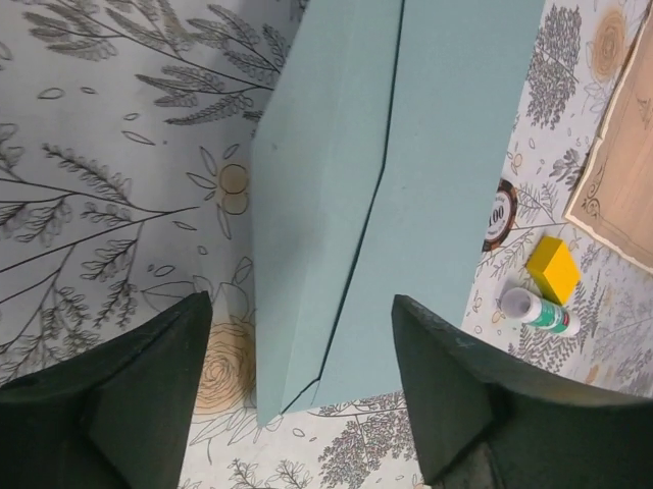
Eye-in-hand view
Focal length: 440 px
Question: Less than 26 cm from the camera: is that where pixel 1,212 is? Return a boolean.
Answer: True

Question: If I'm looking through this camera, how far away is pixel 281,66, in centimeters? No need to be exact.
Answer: 15

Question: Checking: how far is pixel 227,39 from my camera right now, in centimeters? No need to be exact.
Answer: 13

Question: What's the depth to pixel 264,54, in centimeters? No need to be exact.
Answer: 14

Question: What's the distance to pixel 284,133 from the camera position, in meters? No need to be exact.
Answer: 0.15

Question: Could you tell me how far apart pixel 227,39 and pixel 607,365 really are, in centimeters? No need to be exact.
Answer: 46

